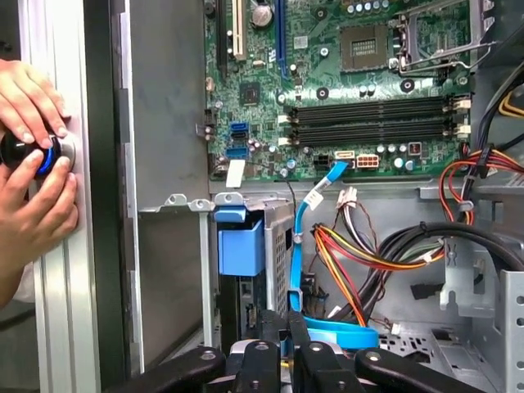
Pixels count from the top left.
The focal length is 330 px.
**How far does the camera sit from the processor chip at pixel column 364, row 42? Round it.**
0.30 m.

**gripper aperture needed for the processor chip at pixel column 364, row 42? Round it.**
0.04 m.

**Length of the straight line joining the processor chip at pixel column 364, row 42 and the motherboard at pixel column 313, row 85? Round it.**
0.06 m.

**Depth estimate for the motherboard at pixel column 313, row 85, please. Round it.**
0.31 m.

